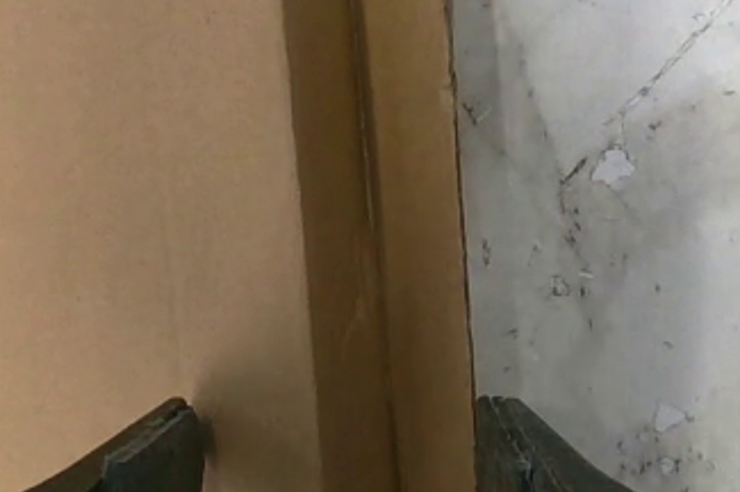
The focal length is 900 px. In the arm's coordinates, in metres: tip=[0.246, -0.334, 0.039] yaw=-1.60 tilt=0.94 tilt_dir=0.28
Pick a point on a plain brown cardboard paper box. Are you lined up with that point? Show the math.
Plain brown cardboard paper box: pixel (103, 103)
Spot straight below the gripper: (338, 418)
Error right in the picture ≈ -0.039 m
Error up in the picture ≈ 0.054 m
Picture right, in the arm's axes = (cos(yaw), sin(yaw)) = (cos(-1.60), sin(-1.60)) = (-0.029, -1.000)
Picture up, in the arm's axes = (-sin(yaw), cos(yaw)) = (1.000, -0.029)
Move = error right × picture right + error up × picture up = -0.039 × (-0.029, -1.000) + 0.054 × (1.000, -0.029) = (0.055, 0.037) m
New position = tip + move = (0.246, -0.334) + (0.055, 0.037) = (0.301, -0.297) m
Distance to move = √(0.055² + 0.037²) = 0.066 m
Lined up (within 0.02 m)? 0.066 ≥ 0.02, so no
